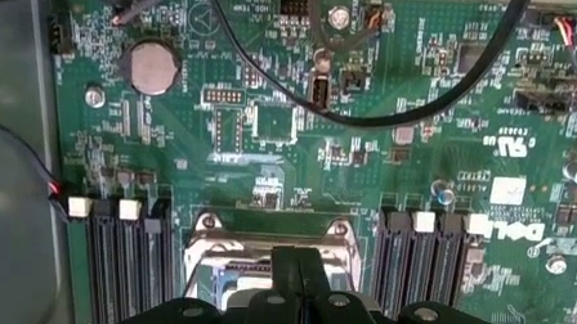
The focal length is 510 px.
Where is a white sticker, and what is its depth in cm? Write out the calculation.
Location: (508, 189)
Edges: (491, 191), (524, 191)
Size in the image = 524 - 491 = 33 px
True size ≈ 1.4 cm
Distance = focal length · true size / size in the image = 510 · 1.4 / 33 = 21.6 cm
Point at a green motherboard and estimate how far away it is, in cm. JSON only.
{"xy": [219, 167], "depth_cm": 21.3}
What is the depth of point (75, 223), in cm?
22.3
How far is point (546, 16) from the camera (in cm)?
17.7
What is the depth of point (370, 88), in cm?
19.9
